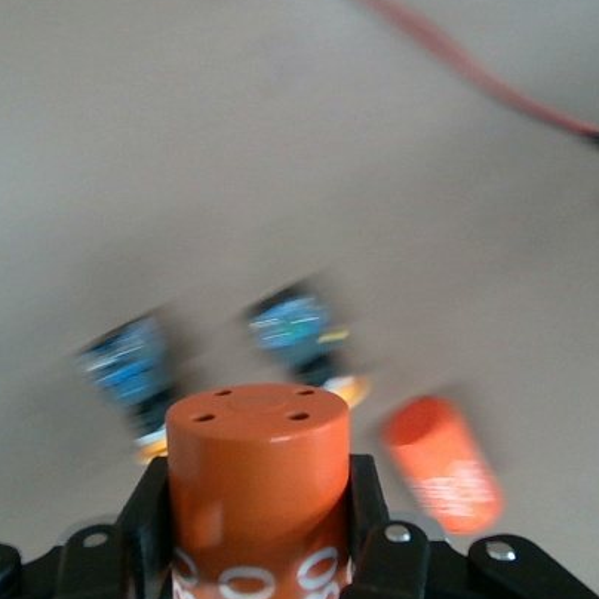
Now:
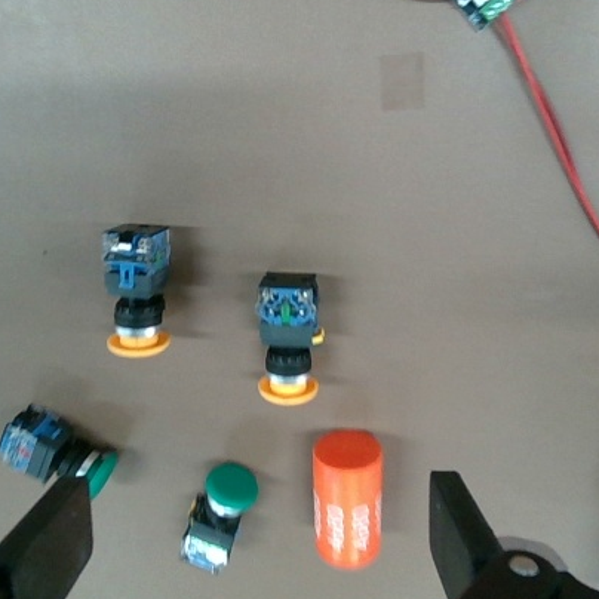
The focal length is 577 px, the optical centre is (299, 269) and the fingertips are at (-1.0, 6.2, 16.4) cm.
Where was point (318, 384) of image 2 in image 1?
[358, 377]
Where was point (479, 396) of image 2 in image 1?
[499, 302]
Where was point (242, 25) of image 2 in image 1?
[105, 98]
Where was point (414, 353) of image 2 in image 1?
[423, 299]
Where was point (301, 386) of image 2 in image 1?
[350, 387]
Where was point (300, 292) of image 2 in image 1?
[295, 301]
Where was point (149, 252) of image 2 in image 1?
[141, 347]
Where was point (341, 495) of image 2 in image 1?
[435, 465]
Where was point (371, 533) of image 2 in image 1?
[485, 481]
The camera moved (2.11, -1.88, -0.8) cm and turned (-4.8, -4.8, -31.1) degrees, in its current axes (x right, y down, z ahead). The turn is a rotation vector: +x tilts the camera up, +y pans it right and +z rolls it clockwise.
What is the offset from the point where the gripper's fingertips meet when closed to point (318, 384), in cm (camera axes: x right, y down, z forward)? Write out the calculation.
Match in image 1: (358, 377)
Lens distortion: small
With the camera's turn undone = (358, 377) rotated by (4.8, 4.8, 31.1) degrees = (352, 358)
Shift in x = 352 - 318 = 34 px
Pixels from centre = 352 - 299 = 53 px
Depth = (focal length * move right - pixels from centre * move ahead) / shift = (577 * 2.11 - 53 * (-0.8)) / 34 = (1217.47 - (-42.4)) / 34 = 1259.87 / 34 = 37.1 cm
Right of the camera = (x - centre x) * depth / focal length = (318 - 299) * 37.1 / 577 = 1.2 cm
Down from the camera = (y - centre y) * depth / focal length = (384 - 269) * 37.1 / 577 = 7.4 cm
Offset = (right, down, depth) - fingertips = (1.2, 7.4, 37.1) - (-1.0, 6.2, 16.4) = (2.2, 1.2, 20.7) cm
Between the fingers? no
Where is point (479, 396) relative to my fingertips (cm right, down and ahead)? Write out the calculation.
Match in image 1: (499, 302)
Lens distortion: small
With the camera's turn undone = (499, 302) rotated by (4.8, 4.8, 31.1) degrees = (516, 370)
Shift in x = 516 - 479 = 37 px
Pixels from centre = 516 - 299 = 217 px
Depth = (focal length * move right - pixels from centre * move ahead) / shift = (577 * 2.11 - 217 * (-0.8)) / 37 = (1217.47 - (-173.6)) / 37 = 1391.07 / 37 = 37.6 cm
Right of the camera = (x - centre x) * depth / focal length = (479 - 299) * 37.6 / 577 = 11.7 cm
Down from the camera = (y - centre y) * depth / focal length = (396 - 269) * 37.6 / 577 = 8.3 cm
Offset = (right, down, depth) - fingertips = (11.7, 8.3, 37.6) - (-1.0, 6.2, 16.4) = (12.7, 2.1, 21.2) cm
Between the fingers? no
